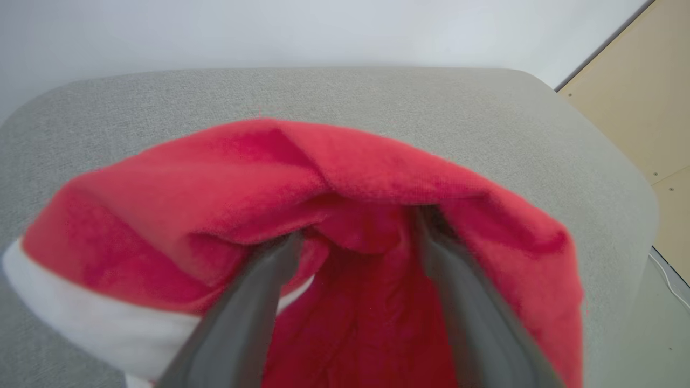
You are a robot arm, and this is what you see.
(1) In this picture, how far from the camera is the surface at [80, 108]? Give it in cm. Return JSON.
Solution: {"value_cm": 21.1}
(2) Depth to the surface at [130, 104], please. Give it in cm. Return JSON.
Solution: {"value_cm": 22.4}
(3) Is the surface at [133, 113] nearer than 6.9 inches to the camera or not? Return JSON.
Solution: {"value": false}
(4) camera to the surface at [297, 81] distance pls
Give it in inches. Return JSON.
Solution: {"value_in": 11.6}
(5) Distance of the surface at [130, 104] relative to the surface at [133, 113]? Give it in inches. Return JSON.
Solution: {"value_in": 0.5}
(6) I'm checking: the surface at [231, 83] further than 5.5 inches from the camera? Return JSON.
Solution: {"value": true}
